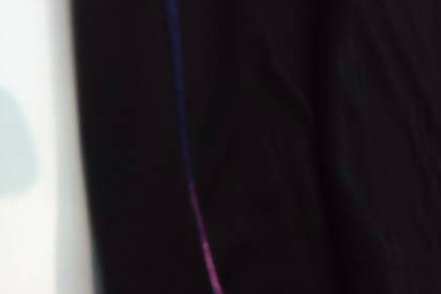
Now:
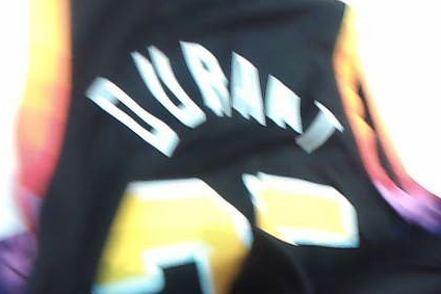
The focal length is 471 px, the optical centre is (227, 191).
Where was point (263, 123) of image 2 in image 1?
out of view
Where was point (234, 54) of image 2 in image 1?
out of view
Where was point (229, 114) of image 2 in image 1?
out of view
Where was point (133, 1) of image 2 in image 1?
out of view
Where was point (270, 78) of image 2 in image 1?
out of view
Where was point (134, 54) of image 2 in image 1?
out of view
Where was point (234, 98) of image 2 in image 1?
out of view
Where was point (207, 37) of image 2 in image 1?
out of view
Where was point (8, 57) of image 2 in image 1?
out of view
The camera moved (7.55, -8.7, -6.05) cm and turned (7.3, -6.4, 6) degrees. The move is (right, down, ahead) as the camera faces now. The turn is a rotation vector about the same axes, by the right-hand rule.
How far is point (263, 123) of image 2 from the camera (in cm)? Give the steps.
Match in image 1: out of view, so can't triangulate
Depth by eye ≈ 32.9 cm
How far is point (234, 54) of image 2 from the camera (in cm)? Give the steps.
Match in image 1: out of view, so can't triangulate
Depth by eye ≈ 32.7 cm
